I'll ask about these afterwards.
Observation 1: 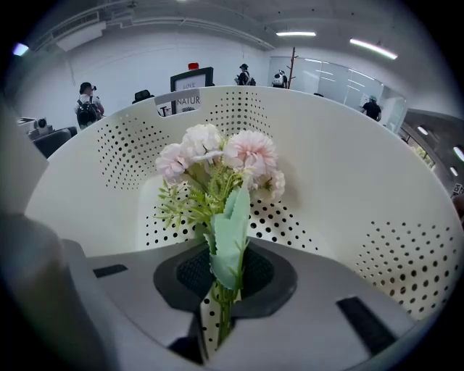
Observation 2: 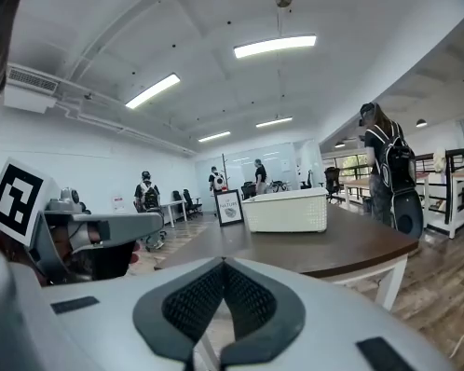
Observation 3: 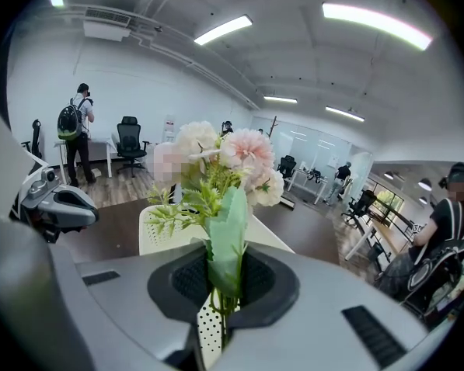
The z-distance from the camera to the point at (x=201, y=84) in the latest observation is 2960 mm.
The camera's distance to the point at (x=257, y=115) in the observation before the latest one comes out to 5276 mm.
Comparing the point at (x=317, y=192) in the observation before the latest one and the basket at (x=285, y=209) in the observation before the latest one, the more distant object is the point at (x=317, y=192) in the observation before the latest one.
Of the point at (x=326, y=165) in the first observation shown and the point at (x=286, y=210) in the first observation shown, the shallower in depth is the point at (x=326, y=165) in the first observation shown.
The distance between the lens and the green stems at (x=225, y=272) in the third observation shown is 79 mm.
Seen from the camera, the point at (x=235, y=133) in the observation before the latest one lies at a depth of 5880 mm.
